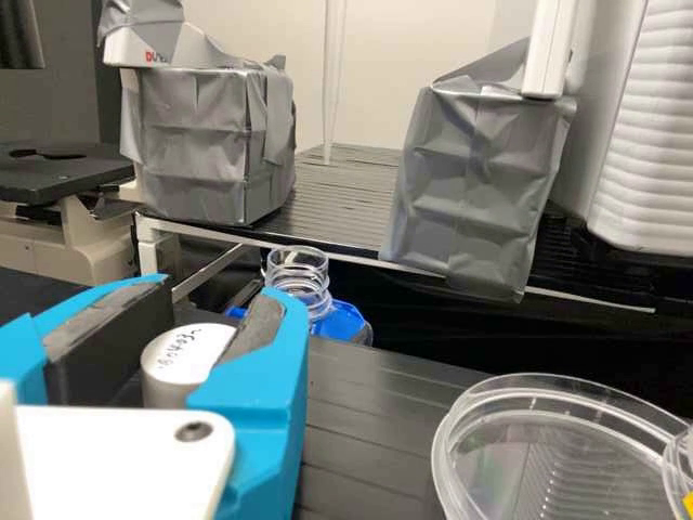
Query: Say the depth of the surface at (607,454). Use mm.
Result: 171 mm.
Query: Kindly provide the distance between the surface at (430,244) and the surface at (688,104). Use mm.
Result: 147 mm.
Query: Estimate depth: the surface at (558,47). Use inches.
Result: 9.6 in.
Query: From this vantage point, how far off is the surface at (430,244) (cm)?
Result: 30.5 cm.
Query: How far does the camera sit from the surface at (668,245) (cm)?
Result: 24.9 cm.
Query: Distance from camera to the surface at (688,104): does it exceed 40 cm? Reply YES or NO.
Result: NO.
